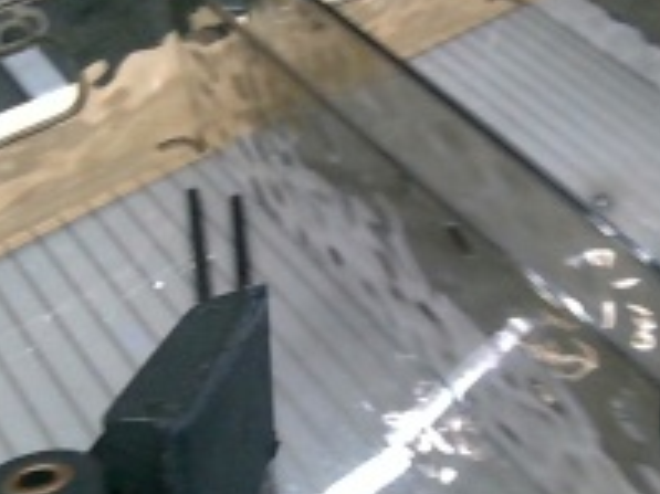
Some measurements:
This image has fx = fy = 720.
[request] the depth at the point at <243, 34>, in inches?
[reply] 8.6
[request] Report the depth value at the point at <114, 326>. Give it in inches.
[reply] 9.4
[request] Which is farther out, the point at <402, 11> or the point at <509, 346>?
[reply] point at <402, 11>
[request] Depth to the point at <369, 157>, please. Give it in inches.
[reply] 7.5
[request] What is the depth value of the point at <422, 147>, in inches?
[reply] 8.3
